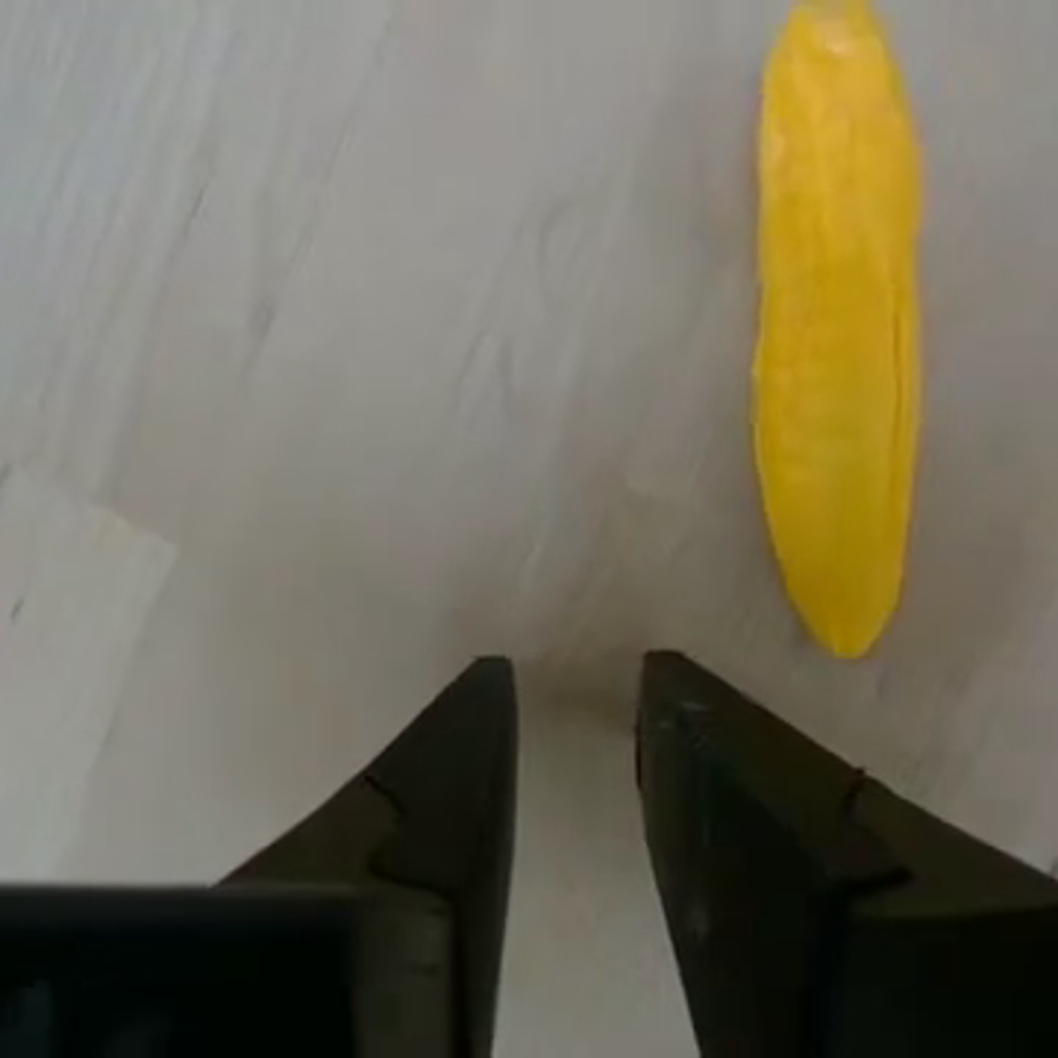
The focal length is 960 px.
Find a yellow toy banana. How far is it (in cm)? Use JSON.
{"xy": [836, 324], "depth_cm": 9.3}
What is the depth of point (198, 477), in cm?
11.0
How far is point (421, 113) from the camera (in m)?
0.105
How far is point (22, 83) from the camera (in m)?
0.111
